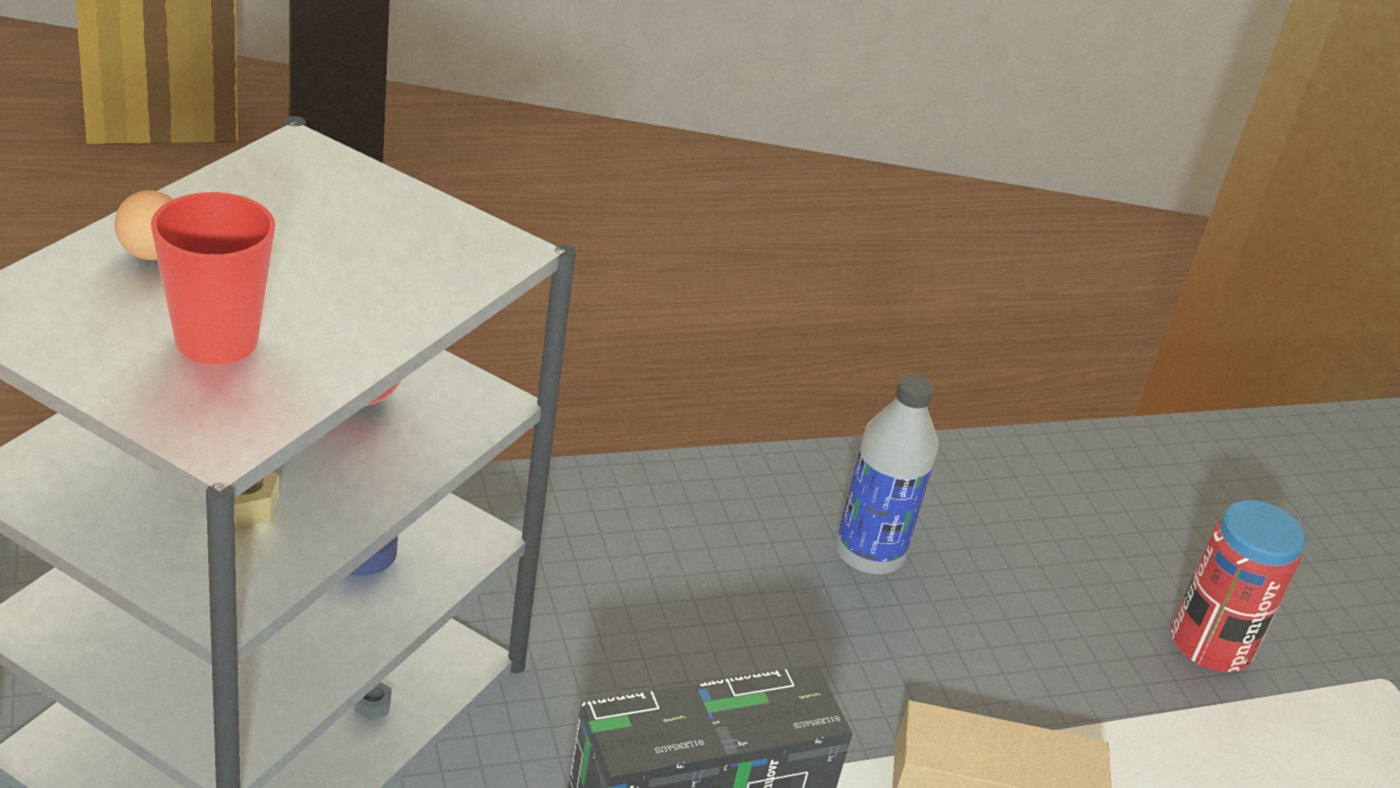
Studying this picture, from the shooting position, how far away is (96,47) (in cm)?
329.0

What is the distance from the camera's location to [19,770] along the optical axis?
1.24 metres

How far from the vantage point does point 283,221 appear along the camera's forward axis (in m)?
1.14

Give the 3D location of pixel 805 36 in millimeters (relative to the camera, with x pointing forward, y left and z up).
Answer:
(3655, -221, 750)

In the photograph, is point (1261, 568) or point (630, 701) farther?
point (1261, 568)

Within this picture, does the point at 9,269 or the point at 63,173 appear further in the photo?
the point at 63,173

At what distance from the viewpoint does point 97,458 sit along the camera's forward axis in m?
1.13

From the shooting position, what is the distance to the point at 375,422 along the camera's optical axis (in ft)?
3.92

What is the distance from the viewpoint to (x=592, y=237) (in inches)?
134.36

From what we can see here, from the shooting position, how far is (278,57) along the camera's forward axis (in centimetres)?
377.3

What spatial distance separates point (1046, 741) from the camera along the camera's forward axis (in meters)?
1.35

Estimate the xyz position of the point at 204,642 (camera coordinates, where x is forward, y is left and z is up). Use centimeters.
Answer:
(101.7, 28.9, -14.5)

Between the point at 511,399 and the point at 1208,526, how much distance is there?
0.77 m

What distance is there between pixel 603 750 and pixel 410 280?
0.32 m

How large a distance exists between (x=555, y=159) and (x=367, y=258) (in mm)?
2539

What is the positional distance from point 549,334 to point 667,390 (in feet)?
6.12

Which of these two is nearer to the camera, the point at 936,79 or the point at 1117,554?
the point at 1117,554
